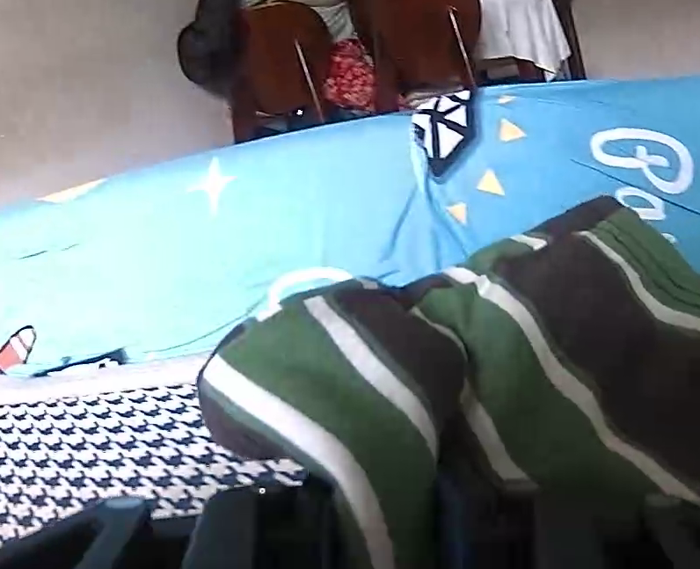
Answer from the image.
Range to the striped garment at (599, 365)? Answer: Approx. 17.3 cm.
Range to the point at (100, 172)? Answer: Approx. 151.7 cm.
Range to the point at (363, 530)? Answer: Approx. 11.2 cm.
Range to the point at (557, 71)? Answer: Approx. 191.7 cm.
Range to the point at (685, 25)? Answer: Approx. 348.4 cm.
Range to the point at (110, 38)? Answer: Approx. 154.7 cm.
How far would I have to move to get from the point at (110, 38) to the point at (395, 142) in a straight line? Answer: Approx. 132.8 cm.
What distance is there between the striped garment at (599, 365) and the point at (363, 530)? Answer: Approx. 9.3 cm.
